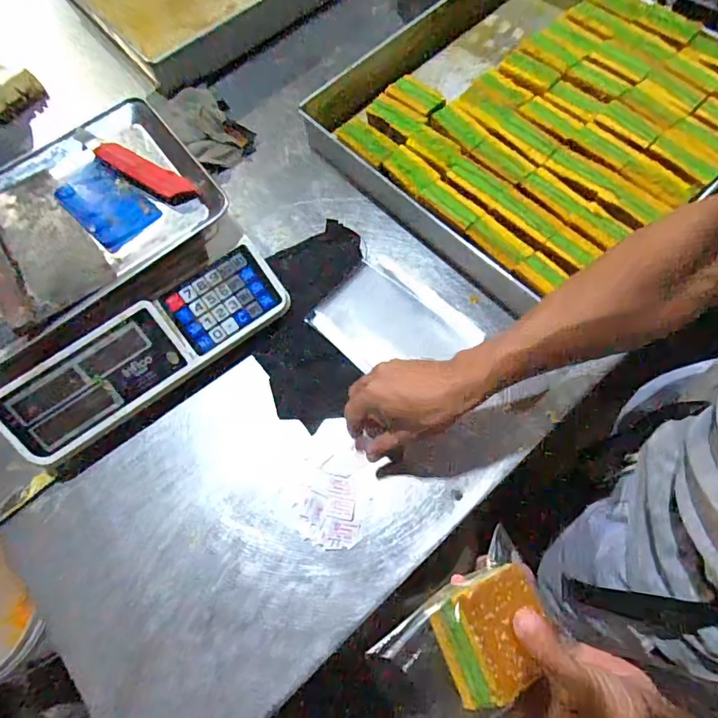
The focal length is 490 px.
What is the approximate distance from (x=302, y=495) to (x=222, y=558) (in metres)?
0.100

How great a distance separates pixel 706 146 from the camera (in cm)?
56.0

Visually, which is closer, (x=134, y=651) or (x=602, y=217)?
(x=134, y=651)

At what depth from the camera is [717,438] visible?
0.377 meters

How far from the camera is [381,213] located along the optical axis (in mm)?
647

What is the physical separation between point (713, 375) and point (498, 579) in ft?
1.134

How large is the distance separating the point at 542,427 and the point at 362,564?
23.8 centimetres

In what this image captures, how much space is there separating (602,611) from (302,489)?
1.146ft

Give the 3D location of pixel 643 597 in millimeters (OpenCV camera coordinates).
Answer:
(270, 226, 461)

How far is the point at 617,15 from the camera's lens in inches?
25.71

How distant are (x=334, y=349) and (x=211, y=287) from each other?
156 mm

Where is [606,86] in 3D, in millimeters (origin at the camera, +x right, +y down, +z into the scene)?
(308, -339, 606)

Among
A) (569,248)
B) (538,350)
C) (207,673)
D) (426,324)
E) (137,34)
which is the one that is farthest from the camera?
(137,34)

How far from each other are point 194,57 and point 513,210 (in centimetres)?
59.2

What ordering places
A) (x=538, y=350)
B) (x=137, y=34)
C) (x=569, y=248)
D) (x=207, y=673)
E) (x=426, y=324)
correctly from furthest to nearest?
(x=137, y=34)
(x=426, y=324)
(x=569, y=248)
(x=207, y=673)
(x=538, y=350)

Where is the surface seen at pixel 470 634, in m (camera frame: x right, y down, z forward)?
(0.075, 0.185, 0.327)

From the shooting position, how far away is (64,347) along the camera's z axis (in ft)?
1.683

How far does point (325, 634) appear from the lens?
0.471 metres

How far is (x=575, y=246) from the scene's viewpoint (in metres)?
0.518

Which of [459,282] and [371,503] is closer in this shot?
[371,503]

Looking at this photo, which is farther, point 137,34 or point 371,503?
point 137,34

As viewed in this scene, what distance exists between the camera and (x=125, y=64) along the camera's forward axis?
2.603 ft

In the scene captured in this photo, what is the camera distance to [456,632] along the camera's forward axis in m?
0.334
